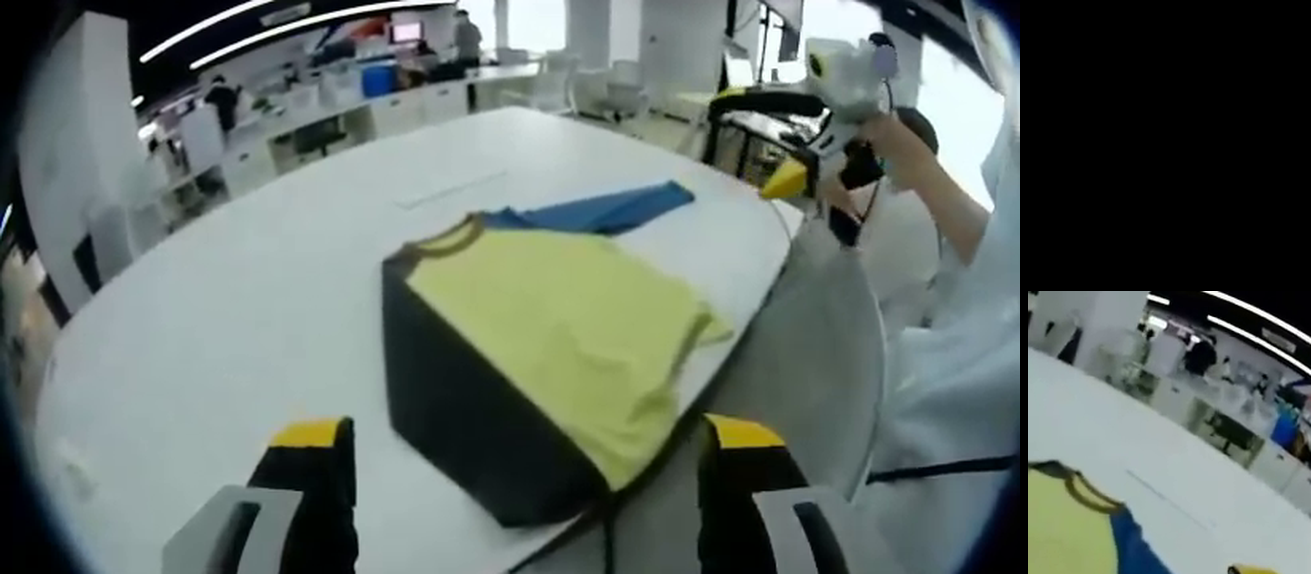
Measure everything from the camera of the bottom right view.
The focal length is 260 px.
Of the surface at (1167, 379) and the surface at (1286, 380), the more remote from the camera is the surface at (1286, 380).
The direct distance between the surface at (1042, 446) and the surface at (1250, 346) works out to 6.65 m.
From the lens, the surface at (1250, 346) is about 6.31 m away.
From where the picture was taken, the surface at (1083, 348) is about 2.78 m away.
